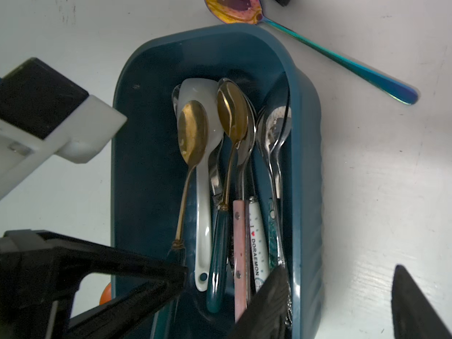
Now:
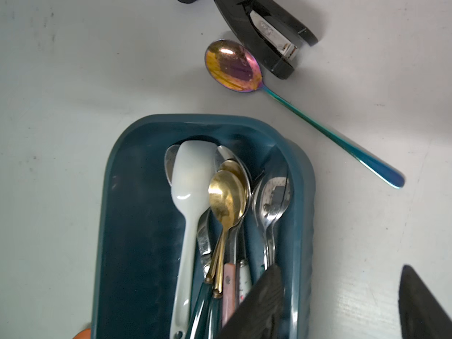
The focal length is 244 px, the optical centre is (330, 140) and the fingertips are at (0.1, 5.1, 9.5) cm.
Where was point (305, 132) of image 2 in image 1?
[308, 58]
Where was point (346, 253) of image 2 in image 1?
[357, 182]
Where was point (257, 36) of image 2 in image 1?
out of view
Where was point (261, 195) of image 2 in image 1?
[265, 127]
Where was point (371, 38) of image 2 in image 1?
out of view
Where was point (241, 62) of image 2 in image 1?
out of view
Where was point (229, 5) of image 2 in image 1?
out of view
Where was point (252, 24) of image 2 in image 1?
out of view
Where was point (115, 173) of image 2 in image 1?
[122, 106]
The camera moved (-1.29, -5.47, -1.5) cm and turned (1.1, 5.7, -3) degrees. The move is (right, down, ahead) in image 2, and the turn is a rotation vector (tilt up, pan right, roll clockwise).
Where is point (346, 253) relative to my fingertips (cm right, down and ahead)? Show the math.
Match in image 1: (357, 182)
Lens distortion: small, but non-square pixels can throw off triangulation
Estimated depth ≈ 20.8 cm
Right of the camera ≈ 1.3 cm
Down from the camera ≈ 9.0 cm
Offset = (right, down, depth) - fingertips = (1.3, 9.0, 20.8) - (0.1, 5.1, 9.5) = (1.2, 3.9, 11.3) cm
Between the fingers? no
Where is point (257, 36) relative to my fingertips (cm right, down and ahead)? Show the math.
Match in image 1: out of view, so can't triangulate
Estimated depth ≈ 20.4 cm
Right of the camera ≈ -6.1 cm
Down from the camera ≈ -8.1 cm
Offset = (right, down, depth) - fingertips = (-6.1, -8.1, 20.4) - (0.1, 5.1, 9.5) = (-6.2, -13.2, 10.9) cm
Between the fingers? no
